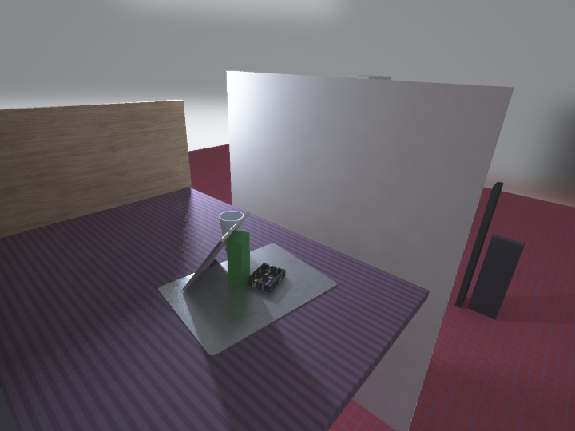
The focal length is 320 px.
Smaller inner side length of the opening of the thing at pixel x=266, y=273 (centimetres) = 5.5
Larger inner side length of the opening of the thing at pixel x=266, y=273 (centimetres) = 6.8
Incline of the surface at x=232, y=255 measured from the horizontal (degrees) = 90
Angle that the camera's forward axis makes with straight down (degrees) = 65
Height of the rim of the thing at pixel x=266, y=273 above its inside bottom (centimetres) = 1.4
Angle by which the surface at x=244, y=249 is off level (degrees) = 90
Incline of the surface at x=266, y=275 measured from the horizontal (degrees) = 0
